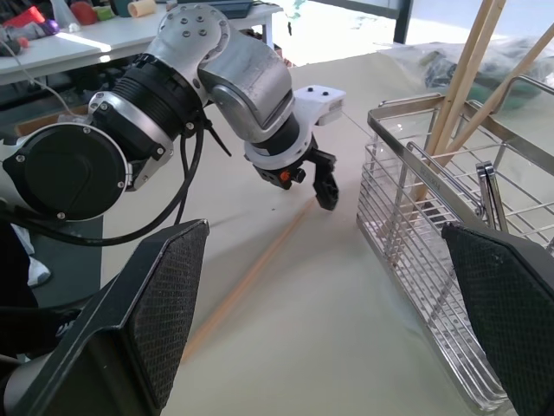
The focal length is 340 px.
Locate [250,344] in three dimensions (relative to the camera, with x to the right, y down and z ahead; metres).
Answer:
(-0.018, 0.113, 0.282)

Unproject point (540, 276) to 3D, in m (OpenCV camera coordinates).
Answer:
(0.051, 0.013, 0.064)

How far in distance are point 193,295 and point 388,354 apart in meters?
0.230

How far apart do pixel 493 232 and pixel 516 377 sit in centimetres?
3.2

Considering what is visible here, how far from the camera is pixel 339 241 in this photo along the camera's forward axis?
36.2 cm

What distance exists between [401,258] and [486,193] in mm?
147

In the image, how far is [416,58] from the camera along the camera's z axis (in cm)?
64.0

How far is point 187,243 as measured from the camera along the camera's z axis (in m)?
0.086

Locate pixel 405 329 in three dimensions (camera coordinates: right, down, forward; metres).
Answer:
(0.110, 0.101, 0.282)

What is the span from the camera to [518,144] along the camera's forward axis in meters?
0.225

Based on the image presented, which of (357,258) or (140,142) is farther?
(357,258)

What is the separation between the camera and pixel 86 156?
224 mm

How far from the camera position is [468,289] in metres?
0.088

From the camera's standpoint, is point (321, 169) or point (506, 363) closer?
point (506, 363)

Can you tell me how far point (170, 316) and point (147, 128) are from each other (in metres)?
0.206

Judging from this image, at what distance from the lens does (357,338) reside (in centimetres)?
28.0

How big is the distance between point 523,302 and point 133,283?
7.6 centimetres

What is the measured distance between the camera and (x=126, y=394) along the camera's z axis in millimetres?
61

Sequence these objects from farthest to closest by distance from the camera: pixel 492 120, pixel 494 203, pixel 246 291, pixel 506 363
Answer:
pixel 246 291
pixel 492 120
pixel 494 203
pixel 506 363

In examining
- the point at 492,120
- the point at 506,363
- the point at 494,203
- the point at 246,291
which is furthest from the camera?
the point at 246,291

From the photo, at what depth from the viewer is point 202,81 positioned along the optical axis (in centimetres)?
26.2

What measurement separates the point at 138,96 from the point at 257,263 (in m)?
0.188

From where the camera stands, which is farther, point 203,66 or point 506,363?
point 203,66
